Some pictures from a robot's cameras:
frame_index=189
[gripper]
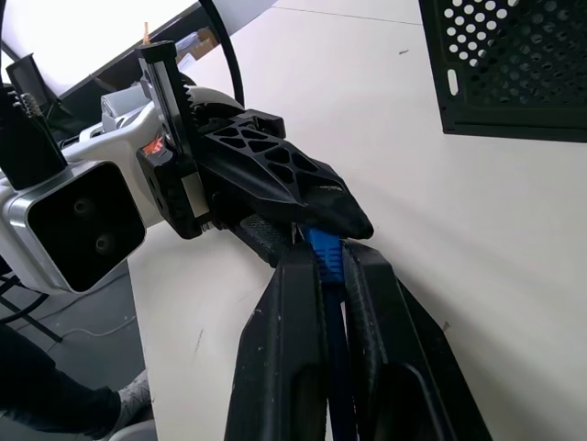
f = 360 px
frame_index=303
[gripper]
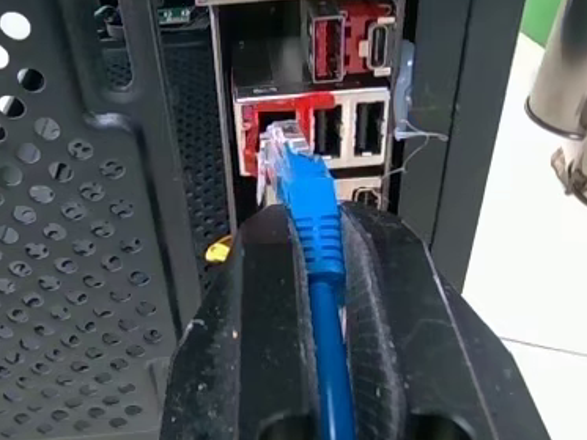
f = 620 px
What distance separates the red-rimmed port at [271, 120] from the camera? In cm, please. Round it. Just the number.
13
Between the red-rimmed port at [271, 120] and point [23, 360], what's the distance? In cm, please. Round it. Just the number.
10
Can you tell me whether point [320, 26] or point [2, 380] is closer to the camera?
point [320, 26]
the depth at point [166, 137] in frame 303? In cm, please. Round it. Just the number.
13
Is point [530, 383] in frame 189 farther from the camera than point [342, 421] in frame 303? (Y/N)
Y
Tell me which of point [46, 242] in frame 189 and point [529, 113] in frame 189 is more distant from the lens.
point [529, 113] in frame 189
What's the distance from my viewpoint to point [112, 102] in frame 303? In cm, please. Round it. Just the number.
12
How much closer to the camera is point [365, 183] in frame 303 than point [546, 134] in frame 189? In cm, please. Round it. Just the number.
8
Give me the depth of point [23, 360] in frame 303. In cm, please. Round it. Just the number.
17
